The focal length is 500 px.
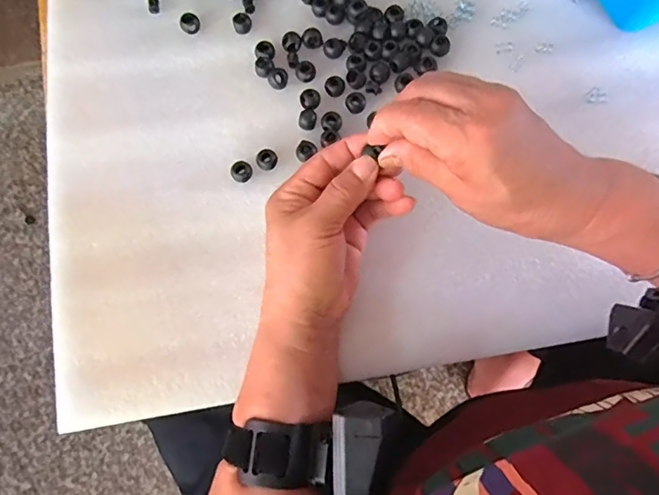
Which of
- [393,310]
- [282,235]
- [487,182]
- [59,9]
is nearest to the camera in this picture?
[487,182]

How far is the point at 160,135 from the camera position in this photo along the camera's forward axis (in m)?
0.38

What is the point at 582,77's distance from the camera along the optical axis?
0.39 metres

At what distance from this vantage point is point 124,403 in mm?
325

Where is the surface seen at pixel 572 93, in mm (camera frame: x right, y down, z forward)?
(187, -119, 381)

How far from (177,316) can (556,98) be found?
327mm

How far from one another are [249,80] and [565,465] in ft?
1.09

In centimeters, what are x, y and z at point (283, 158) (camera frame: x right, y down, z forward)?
(-3.5, -6.7, 37.4)

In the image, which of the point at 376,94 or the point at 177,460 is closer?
the point at 376,94

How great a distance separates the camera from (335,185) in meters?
0.31

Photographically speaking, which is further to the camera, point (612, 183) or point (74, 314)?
point (74, 314)

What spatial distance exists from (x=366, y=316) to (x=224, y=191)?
0.14 meters

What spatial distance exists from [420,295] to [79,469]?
739 millimetres

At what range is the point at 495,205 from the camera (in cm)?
26.4

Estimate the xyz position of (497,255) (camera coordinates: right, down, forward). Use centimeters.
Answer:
(12.0, 0.6, 35.2)

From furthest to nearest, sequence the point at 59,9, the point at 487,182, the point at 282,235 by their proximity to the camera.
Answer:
the point at 59,9 → the point at 282,235 → the point at 487,182

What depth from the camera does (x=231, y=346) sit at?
345 mm

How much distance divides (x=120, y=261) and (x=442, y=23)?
0.30 meters

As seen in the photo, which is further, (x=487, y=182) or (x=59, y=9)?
(x=59, y=9)

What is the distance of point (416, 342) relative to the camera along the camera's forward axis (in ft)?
1.15

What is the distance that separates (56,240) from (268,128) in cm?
17.0

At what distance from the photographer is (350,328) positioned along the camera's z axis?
348mm

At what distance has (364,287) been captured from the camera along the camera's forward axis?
355 mm
